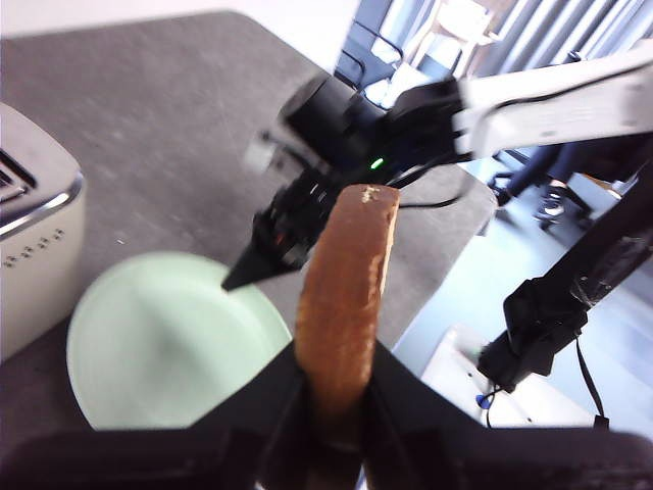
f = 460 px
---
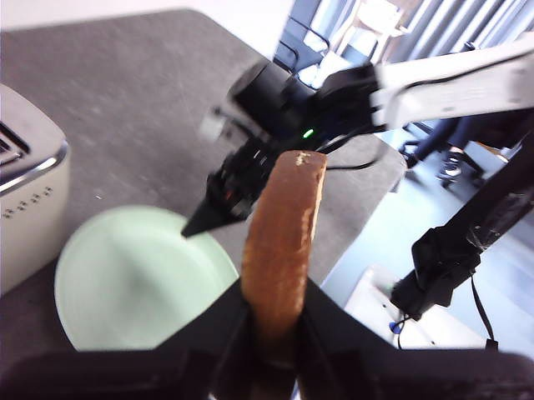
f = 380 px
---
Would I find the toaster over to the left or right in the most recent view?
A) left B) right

A) left

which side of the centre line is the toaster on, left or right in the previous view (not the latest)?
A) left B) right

A) left

